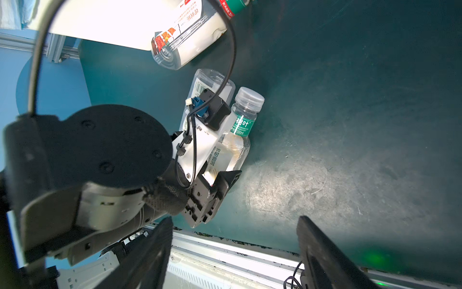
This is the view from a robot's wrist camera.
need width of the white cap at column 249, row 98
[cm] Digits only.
2.6
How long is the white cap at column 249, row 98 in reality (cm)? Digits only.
3.9
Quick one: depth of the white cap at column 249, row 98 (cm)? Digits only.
22.1
